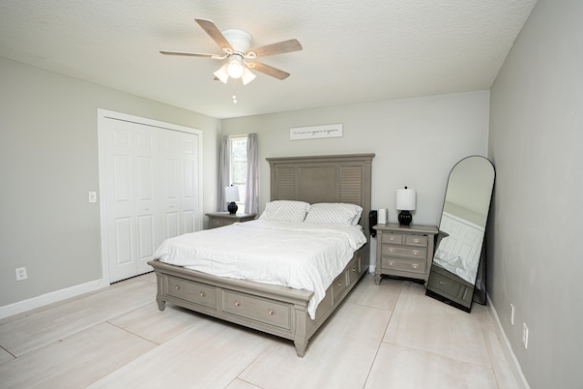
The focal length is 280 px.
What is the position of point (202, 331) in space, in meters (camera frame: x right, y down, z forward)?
(-0.80, 1.23, 2.50)

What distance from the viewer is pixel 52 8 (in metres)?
1.96

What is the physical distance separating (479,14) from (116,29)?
2.69 meters

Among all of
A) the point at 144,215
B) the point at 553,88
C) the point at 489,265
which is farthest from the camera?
the point at 144,215

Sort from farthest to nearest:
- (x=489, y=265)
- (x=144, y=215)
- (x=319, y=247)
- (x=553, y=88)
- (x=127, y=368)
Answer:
(x=144, y=215) → (x=489, y=265) → (x=319, y=247) → (x=127, y=368) → (x=553, y=88)

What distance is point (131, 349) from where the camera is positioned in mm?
2212

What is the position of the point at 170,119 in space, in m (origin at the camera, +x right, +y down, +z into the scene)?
(-1.92, -1.19, 4.47)

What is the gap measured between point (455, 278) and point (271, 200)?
292cm

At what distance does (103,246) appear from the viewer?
11.8 feet

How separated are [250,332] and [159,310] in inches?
43.7

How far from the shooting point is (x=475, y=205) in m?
3.08

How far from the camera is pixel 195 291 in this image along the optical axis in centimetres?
266

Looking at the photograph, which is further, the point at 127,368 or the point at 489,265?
the point at 489,265

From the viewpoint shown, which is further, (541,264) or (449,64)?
(449,64)

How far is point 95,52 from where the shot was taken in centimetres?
262

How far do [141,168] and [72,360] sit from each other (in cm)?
260

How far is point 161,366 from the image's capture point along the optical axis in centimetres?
201

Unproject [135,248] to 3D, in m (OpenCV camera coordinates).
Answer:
(-2.23, 0.77, 4.00)

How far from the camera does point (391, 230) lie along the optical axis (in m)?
3.59

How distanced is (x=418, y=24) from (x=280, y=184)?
3.09 meters

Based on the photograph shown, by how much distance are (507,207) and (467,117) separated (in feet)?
5.57

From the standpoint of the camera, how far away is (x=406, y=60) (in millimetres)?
2717

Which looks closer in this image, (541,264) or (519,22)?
(541,264)
